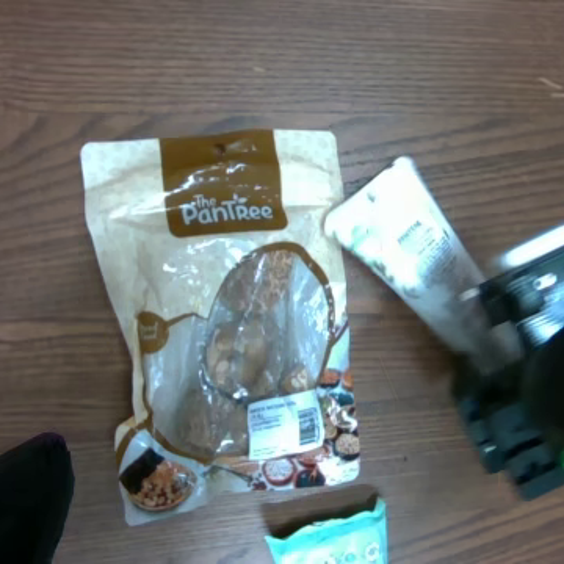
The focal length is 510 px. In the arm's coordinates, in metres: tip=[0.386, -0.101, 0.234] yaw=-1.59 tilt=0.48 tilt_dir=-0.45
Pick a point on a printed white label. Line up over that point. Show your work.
Printed white label: at (285, 417)
Spot straight below the gripper: (253, 329)
Gap right in the image ≈ 0.021 m
Gap up in the image ≈ -0.055 m
Image right, in the arm's axes = (cos(yaw), sin(yaw)) = (cos(-1.59), sin(-1.59)) = (-0.019, -1.000)
Image up, in the arm's axes = (-sin(yaw), cos(yaw)) = (1.000, -0.019)
Move = gap right × image right + gap up × image up = 0.021 × (-0.019, -1.000) + (-0.055) × (1.000, -0.019) = (-0.055, -0.020) m
Goal = tip + move = (0.386, -0.101) + (-0.055, -0.020) = (0.331, -0.121) m
Length of the move = √((-0.055)² + (-0.020)²) = 0.059 m
Lined up to begin with (within 0.02 m)? 0.059 ≥ 0.02, so no
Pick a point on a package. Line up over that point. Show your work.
Package: at (209, 206)
Spot straight below the gripper: (253, 329)
Gap right in the image ≈ -0.026 m
Gap up in the image ≈ 0.073 m
Image right, in the arm's axes = (cos(yaw), sin(yaw)) = (cos(-1.59), sin(-1.59)) = (-0.019, -1.000)
Image up, in the arm's axes = (-sin(yaw), cos(yaw)) = (1.000, -0.019)
Move = gap right × image right + gap up × image up = -0.026 × (-0.019, -1.000) + 0.073 × (1.000, -0.019) = (0.073, 0.025) m
Goal = tip + move = (0.386, -0.101) + (0.073, 0.025) = (0.459, -0.076) m
Length of the move = √(0.073² + 0.025²) = 0.077 m
Lined up to begin with (within 0.02 m)? 0.077 ≥ 0.02, so no
